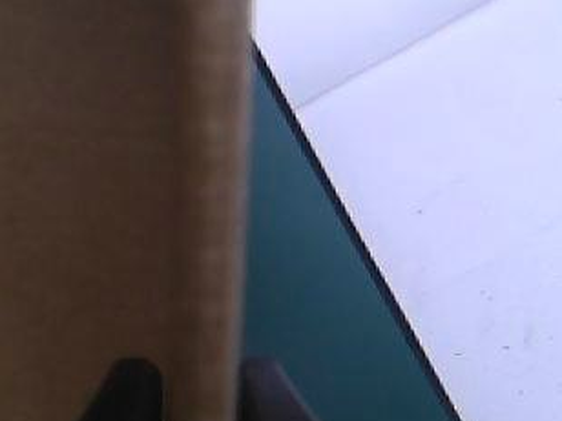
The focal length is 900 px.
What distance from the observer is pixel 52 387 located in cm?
18.8

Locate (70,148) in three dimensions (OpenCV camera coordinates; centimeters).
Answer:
(-4.1, -1.2, 17.4)

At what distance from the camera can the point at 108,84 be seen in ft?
0.562

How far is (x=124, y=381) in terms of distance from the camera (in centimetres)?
10.9

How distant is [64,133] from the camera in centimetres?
17.4

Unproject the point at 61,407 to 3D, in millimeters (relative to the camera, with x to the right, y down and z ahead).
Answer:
(-47, 42, 189)

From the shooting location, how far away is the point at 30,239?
179mm

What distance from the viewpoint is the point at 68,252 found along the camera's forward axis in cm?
18.0

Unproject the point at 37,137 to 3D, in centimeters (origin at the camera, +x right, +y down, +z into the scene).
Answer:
(-4.8, -1.4, 17.4)

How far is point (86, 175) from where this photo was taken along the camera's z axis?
0.176m

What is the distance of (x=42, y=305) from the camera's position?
7.20 inches

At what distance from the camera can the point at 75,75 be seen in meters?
0.170
